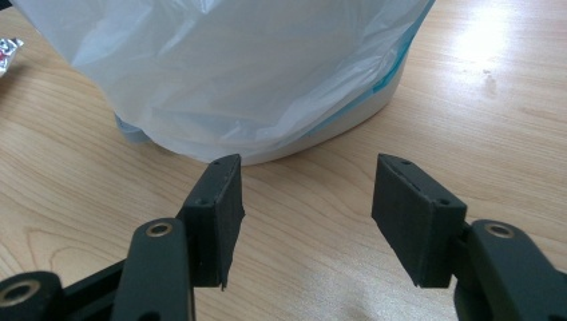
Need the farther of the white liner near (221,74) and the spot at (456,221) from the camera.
the white liner near (221,74)
